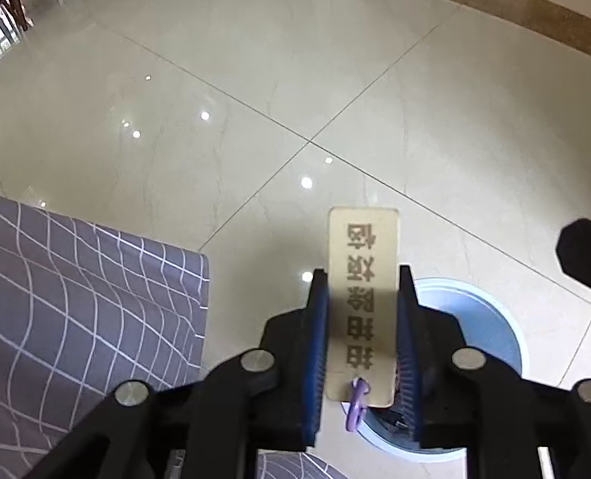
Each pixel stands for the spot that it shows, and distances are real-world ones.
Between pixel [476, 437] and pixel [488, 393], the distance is 0.011 m.
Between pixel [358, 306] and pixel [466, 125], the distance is 0.965 m.
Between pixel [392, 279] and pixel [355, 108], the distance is 1.001 m.
